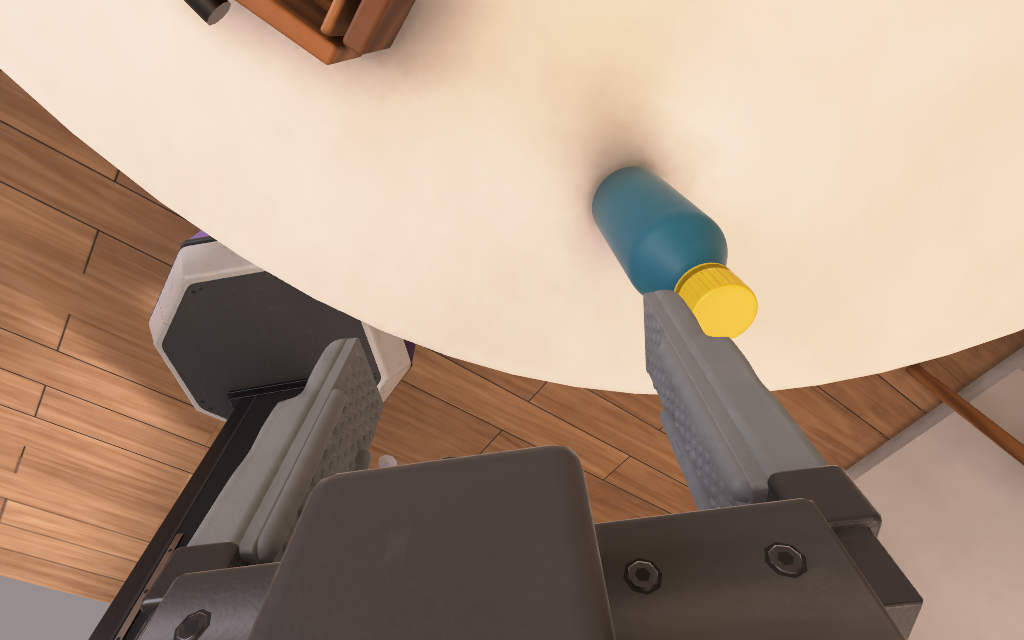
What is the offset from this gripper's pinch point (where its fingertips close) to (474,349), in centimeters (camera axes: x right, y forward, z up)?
(-2.9, 25.3, -1.4)

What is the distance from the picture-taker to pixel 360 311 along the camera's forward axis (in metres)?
0.39

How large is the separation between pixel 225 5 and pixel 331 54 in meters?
0.07

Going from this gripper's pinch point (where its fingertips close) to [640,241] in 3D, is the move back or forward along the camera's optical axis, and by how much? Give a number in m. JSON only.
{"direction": "forward", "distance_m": 0.098}

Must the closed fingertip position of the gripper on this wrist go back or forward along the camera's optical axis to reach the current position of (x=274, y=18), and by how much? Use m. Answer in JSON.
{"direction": "forward", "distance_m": 0.060}

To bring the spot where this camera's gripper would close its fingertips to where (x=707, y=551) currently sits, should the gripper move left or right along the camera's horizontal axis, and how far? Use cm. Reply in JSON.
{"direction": "right", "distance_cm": 2.8}

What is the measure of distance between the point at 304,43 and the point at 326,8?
7.4cm

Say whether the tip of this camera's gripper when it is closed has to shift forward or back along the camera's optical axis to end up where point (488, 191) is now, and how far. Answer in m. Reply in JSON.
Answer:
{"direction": "forward", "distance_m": 0.185}

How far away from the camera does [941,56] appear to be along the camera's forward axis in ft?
1.04

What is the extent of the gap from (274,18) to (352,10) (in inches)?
1.54

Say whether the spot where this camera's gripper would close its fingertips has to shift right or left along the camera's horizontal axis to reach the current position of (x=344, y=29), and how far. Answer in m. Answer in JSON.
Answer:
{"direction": "left", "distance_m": 0.082}

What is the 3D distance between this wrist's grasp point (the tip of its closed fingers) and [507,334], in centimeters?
24.7

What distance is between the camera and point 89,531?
1.57 metres

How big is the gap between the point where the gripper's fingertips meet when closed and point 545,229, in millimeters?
218

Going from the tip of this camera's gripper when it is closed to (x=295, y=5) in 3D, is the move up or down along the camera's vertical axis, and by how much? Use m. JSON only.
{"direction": "up", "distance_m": 0.163}

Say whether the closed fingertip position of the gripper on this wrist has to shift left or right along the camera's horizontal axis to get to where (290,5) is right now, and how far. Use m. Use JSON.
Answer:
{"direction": "left", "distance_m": 0.102}

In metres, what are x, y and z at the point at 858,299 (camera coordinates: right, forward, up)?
(0.290, 0.409, 0.017)

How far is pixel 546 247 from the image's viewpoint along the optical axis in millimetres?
368

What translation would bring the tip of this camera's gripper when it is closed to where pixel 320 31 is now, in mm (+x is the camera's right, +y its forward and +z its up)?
(-87, 70, 145)

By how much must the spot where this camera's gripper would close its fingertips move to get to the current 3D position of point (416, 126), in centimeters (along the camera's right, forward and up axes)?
(-6.0, 16.0, 13.6)
